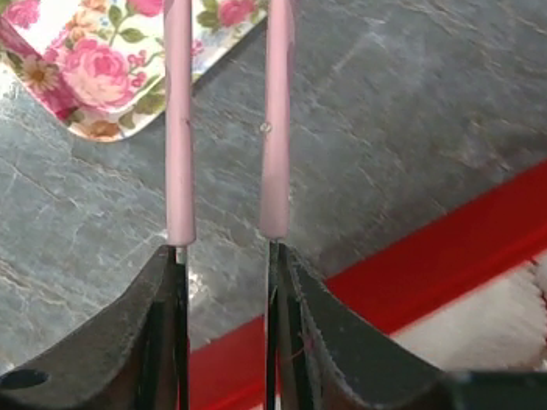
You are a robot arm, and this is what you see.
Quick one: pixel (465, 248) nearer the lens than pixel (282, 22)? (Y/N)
N
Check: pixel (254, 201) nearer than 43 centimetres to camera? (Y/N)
Y
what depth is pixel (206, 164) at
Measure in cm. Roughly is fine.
Maybe 26 centimetres.
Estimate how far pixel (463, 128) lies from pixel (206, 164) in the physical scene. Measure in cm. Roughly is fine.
Around 11 centimetres, point to point.
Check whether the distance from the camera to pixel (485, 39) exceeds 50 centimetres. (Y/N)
N
